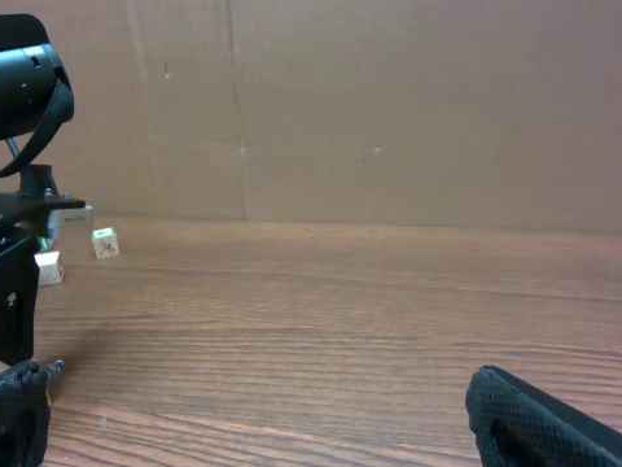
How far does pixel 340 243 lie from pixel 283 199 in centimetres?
11.8

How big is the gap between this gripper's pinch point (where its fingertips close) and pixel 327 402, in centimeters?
25.6

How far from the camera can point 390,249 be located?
1.852 ft

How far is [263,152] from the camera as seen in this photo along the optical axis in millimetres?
609

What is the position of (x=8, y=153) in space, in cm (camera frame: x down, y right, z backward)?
(-13.8, -52.3, -67.3)

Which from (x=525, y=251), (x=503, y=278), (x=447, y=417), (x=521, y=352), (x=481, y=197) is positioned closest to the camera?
(x=447, y=417)

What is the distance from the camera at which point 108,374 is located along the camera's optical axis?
1.154 ft

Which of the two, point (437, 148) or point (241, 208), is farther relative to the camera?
point (241, 208)

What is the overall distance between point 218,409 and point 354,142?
1.306 ft

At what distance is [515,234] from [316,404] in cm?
41.1

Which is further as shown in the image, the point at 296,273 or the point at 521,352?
the point at 296,273

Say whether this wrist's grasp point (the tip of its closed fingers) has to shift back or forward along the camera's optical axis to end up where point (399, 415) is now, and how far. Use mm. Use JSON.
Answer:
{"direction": "forward", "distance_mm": 227}

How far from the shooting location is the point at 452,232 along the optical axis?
0.61 m

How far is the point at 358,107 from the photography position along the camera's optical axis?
57.0 centimetres

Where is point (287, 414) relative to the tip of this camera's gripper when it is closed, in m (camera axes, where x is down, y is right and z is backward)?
(0.103, -0.009, -0.225)

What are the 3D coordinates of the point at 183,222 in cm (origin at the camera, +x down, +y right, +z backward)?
(-1.8, -20.3, -65.1)

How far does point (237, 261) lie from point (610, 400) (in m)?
0.39

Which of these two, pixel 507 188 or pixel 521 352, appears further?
pixel 507 188

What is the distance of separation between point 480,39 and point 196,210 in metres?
0.46

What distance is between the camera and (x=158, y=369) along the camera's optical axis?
358 mm

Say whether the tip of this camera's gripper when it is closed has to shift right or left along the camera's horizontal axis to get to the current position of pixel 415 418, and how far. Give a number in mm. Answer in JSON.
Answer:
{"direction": "right", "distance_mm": 86}

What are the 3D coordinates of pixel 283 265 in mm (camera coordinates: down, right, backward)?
(39, -36, -524)

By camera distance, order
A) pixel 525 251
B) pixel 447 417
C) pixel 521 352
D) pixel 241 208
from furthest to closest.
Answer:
1. pixel 241 208
2. pixel 525 251
3. pixel 521 352
4. pixel 447 417

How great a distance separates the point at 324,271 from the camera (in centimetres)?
51.1

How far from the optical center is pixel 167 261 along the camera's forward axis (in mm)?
535

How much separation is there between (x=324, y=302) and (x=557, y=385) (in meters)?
0.21

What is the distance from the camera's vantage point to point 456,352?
385 millimetres
